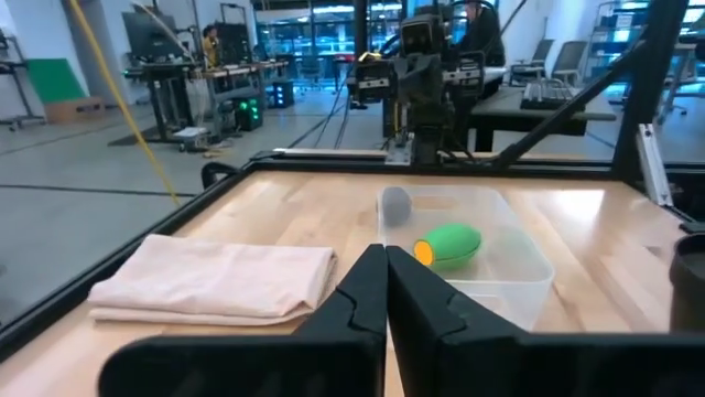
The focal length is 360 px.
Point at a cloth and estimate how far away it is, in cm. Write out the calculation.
Position in the image: (187, 281)
Edges: (114, 276), (325, 287)
Size in pixels = √((325 - 114)² + (287 - 276)²) = 211 px
True size ≈ 22.2 cm
Distance from the camera = focal length × true size / size in pixels = 360 × 22.2 / 211 = 37.9 cm
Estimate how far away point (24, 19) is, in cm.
463.7
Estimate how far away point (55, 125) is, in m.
5.113
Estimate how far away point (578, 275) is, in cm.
39.0
